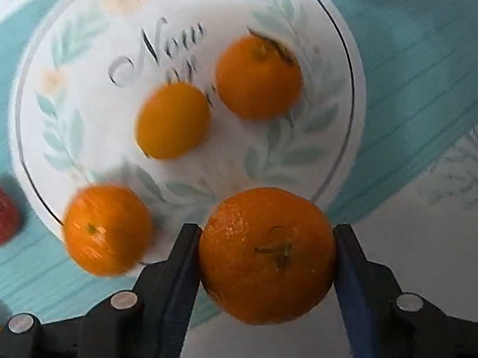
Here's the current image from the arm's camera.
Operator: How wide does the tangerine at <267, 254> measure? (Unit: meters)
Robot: about 0.041 meters
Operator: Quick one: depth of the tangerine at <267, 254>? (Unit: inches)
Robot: about 3.7 inches
